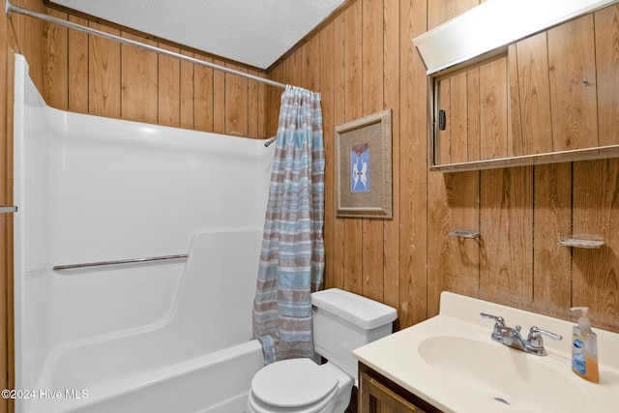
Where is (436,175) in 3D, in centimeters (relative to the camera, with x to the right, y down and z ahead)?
(56, -14, 123)

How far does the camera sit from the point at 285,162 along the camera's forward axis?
5.91 ft

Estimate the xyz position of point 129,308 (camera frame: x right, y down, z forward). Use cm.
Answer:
(-121, 68, 188)

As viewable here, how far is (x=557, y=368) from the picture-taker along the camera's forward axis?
816mm

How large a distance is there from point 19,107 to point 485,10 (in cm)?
173

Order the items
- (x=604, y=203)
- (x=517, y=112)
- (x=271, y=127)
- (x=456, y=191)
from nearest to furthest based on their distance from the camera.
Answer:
(x=604, y=203) → (x=517, y=112) → (x=456, y=191) → (x=271, y=127)

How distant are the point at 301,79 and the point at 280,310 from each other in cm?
164

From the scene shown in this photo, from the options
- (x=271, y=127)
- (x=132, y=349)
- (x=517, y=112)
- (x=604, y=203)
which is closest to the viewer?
(x=604, y=203)

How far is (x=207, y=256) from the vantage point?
7.01 feet

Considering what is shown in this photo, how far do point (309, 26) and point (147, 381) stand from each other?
2.24m

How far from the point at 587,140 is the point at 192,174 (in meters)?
2.13

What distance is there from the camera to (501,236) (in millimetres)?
1047

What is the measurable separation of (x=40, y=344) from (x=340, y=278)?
1.60 meters

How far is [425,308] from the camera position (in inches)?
50.3

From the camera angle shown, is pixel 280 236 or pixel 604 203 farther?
pixel 280 236

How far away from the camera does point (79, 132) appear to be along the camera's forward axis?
1758mm

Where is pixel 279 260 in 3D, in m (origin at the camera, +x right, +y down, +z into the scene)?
(-0.19, 0.33, 1.73)

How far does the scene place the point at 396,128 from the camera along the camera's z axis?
4.59 feet

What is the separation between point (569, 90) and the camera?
34.1 inches

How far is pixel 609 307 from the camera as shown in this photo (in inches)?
32.6

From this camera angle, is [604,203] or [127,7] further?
[127,7]

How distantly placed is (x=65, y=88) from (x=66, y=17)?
0.47 m

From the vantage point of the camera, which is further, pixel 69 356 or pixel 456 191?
pixel 69 356
